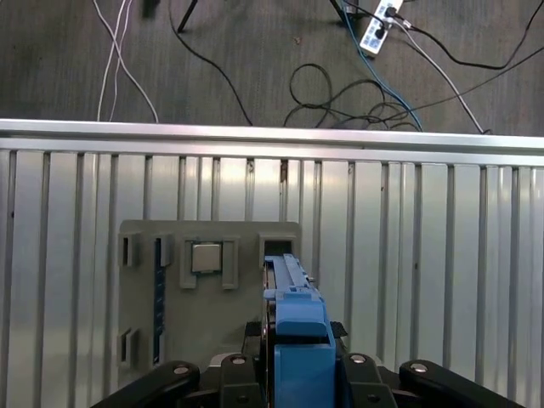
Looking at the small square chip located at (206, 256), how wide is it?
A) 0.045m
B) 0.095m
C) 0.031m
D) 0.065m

C

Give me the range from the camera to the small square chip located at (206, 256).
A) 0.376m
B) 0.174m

A

